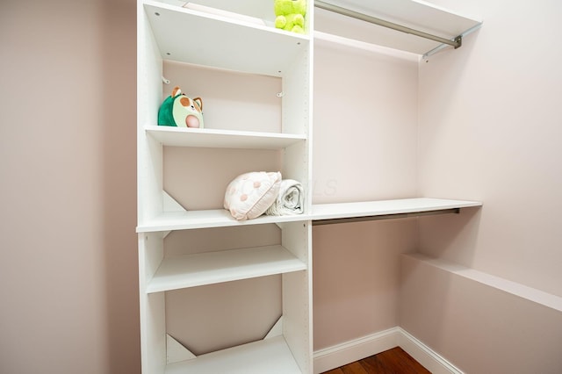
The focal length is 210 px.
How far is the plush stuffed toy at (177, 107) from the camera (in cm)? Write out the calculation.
Edges: (159, 107), (203, 107)
Physical size ≈ 18.3 cm
Size in pixels = 203 - 159 = 44 px
Distance from the camera = focal length · physical size / size in pixels = 210 · 18.3 / 44 = 87.3 cm
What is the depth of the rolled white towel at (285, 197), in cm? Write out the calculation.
Edges: (265, 212), (303, 211)
Physical size ≈ 16.4 cm
Size in pixels = √((303 - 265)² + (212 - 211)²) = 38 px
Distance from the camera = focal length · physical size / size in pixels = 210 · 16.4 / 38 = 90.6 cm
